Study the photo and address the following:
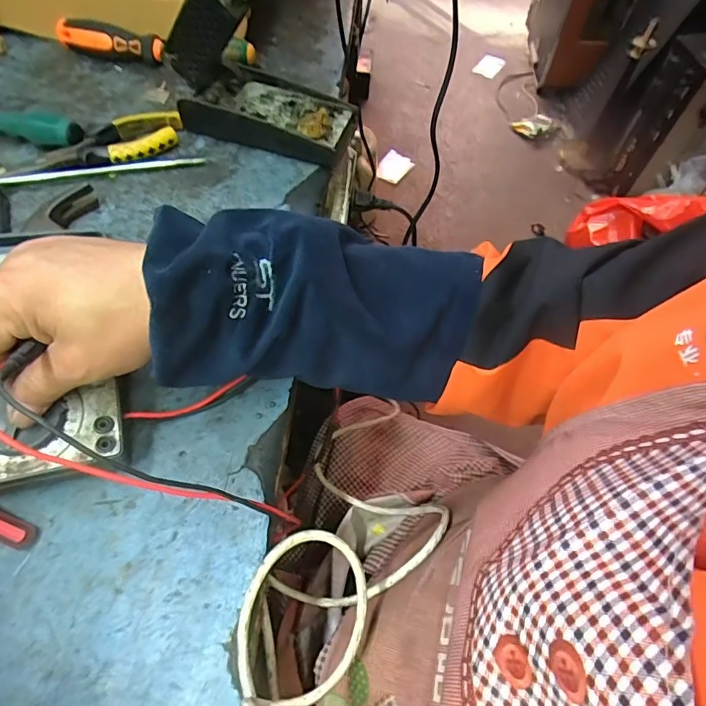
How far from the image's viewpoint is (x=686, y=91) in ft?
4.355

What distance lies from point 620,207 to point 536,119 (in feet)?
2.513

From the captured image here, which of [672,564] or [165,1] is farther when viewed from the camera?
[165,1]

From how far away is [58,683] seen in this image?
27.2 centimetres

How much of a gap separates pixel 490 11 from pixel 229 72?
2.357 meters

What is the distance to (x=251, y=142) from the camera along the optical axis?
47.4 cm

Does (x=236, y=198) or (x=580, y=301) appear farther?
(x=236, y=198)

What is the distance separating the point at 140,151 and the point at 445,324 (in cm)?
34.0

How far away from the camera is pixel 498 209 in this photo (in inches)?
61.59

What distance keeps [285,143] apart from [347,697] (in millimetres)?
445

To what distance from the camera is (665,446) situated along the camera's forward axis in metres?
0.206

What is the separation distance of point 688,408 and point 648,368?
2.5 cm

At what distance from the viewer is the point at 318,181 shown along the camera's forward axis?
0.465m

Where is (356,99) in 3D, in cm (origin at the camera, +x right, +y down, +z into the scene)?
(1.1, -83.6, 162.5)

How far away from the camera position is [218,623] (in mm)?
287

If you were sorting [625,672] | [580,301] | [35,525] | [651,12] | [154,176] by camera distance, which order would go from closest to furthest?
[625,672], [580,301], [35,525], [154,176], [651,12]

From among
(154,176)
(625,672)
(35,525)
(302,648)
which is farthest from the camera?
(154,176)

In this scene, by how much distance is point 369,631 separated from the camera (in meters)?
0.328

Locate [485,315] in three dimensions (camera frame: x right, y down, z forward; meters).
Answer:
(0.085, -0.024, 0.318)

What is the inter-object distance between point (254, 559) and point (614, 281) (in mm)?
267

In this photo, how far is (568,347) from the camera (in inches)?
11.64

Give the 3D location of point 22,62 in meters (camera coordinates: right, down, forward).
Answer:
(-0.359, -0.316, 0.531)

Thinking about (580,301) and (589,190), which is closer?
(580,301)
